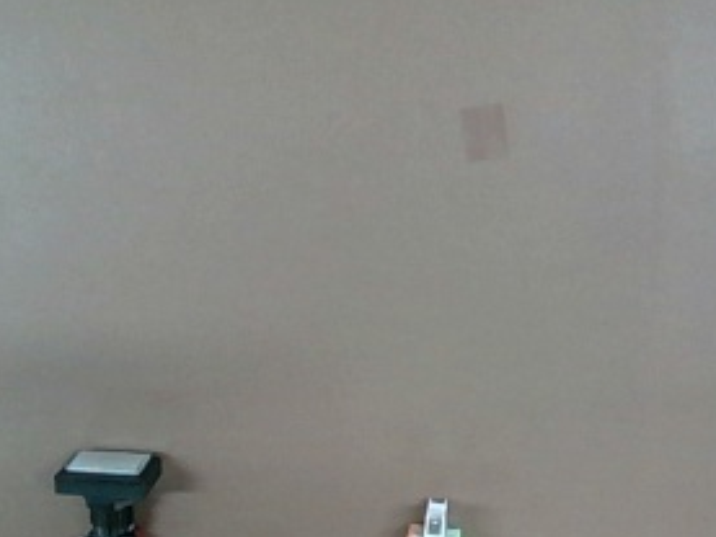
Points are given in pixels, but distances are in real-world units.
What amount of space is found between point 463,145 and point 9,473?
1.053 feet

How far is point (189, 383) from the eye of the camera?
57.5 centimetres

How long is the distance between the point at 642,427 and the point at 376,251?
179 millimetres

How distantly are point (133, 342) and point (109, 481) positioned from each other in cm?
7.9

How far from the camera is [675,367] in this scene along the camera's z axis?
1.795 ft

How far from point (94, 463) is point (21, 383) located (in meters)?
0.067

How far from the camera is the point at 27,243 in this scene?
1.900 feet

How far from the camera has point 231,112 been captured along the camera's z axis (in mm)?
563

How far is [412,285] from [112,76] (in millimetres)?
201

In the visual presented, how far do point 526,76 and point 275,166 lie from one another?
0.146 m

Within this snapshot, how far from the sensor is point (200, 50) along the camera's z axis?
1.846 ft

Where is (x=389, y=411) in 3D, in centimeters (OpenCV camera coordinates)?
(1.8, 8.1, 56.5)

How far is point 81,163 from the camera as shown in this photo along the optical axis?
57.3 centimetres

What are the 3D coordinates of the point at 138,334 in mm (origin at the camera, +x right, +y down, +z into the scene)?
(-123, 38, 576)

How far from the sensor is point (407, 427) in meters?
0.564

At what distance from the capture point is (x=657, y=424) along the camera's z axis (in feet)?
1.805

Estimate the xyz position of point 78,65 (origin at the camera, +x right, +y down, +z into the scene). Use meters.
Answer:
(-0.152, -0.111, 0.570)

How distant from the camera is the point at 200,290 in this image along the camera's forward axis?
1.874 feet
